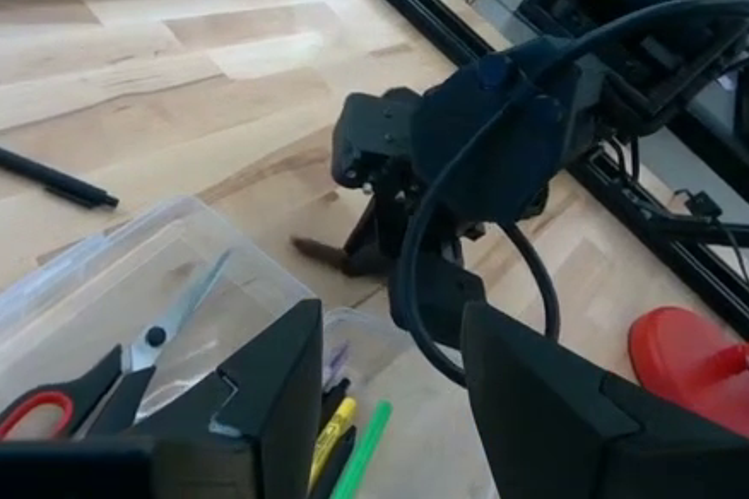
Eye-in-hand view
Which side of the red-handled scissors, right or left, should a spoon go if it must sit between the red-handled scissors and the green pen @ (x=344, y=494) in the picture?
1) right
2) left
-> 1
Plotting raw top-origin pixel (x, y) centers on a standard y-up chart, which point sits nearer the chart's top, the red-handled scissors or the green pen @ (x=344, y=494)?
1) the green pen
2) the red-handled scissors
-> 1
To stop the yellow pen @ (x=341, y=421) from being pushed sideways into the red-handled scissors, which side of the yellow pen @ (x=341, y=421) should a stopper go on, right or left, as the camera sees it?
1) right
2) left
-> 2
Turning the picture a quarter turn clockwise, is the green pen @ (x=344, y=494) then above or below the black pen @ (x=62, y=185)?
1) below
2) above
-> 1
If objects in the photo were listed from top to bottom, which of the red-handled scissors or the green pen @ (x=344, y=494) would come earlier?
1) the red-handled scissors
2) the green pen
-> 1
If the black pen @ (x=62, y=185) tows the yellow pen @ (x=341, y=421) behind it, which way is the pair heading in the image, left or right?
1) right
2) left
-> 2
